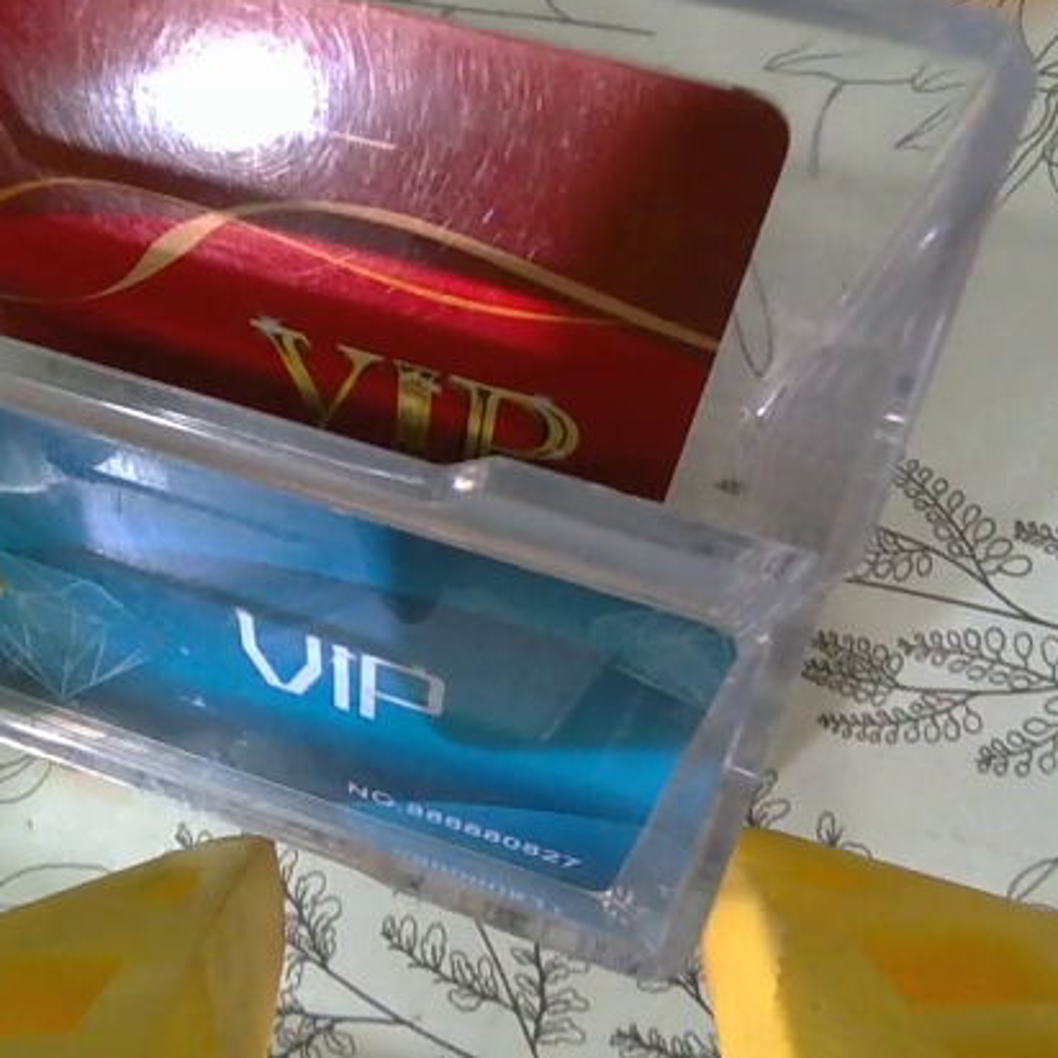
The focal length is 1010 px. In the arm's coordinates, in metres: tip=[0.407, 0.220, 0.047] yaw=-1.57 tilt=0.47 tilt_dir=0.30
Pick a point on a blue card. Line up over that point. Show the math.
Blue card: pixel (294, 658)
Going straight down, the gripper lands at: (526, 792)
Error right in the image ≈ -0.018 m
Error up in the image ≈ 0.021 m
Image right, in the arm's axes = (cos(yaw), sin(yaw)) = (cos(-1.57), sin(-1.57)) = (0.001, -1.000)
Image up, in the arm's axes = (-sin(yaw), cos(yaw)) = (1.000, 0.001)
Move = error right · image right + error up · image up = -0.018 · (0.001, -1.000) + 0.021 · (1.000, 0.001) = (0.021, 0.018) m
Goal = tip + move = (0.407, 0.220) + (0.021, 0.018) = (0.428, 0.238) m
Distance to move = √(0.021² + 0.018²) = 0.028 m
Already lined up (within 0.02 m)? 0.028 ≥ 0.02, so no
